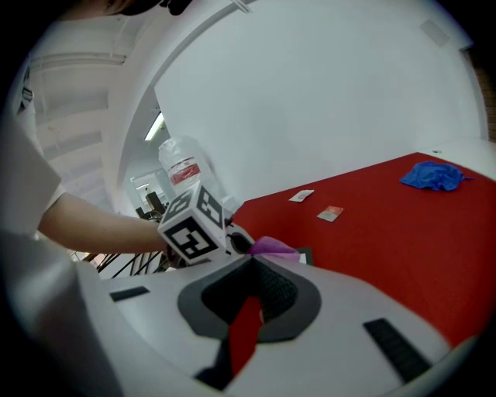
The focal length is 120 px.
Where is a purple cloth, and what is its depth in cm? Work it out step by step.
Location: (266, 244)
Edges: (254, 244), (297, 251)
Size in pixels = sqrt((297 - 254)**2 + (251 - 244)**2) = 44 px
Physical size ~ 8.4 cm
Depth = focal length * physical size / size in pixels = 120 * 8.4 / 44 = 22.9 cm
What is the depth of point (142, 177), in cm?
312.7
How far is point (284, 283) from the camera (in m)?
0.060
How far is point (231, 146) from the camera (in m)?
0.695
